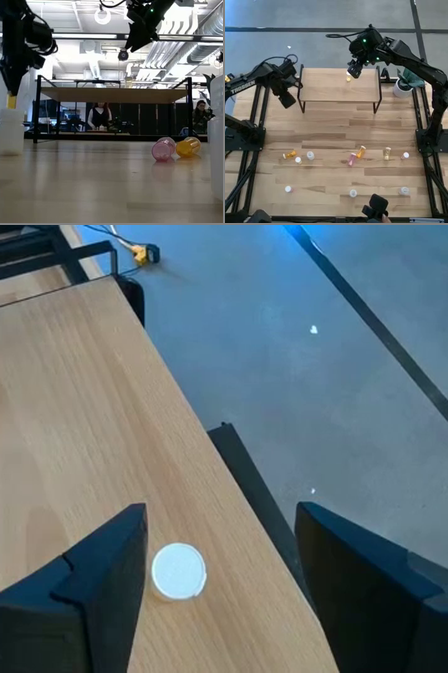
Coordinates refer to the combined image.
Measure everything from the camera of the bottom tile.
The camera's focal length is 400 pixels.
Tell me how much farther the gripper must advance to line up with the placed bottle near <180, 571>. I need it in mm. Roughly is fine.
64
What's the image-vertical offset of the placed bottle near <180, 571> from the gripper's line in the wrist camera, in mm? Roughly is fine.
down 67
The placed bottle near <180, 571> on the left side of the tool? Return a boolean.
True
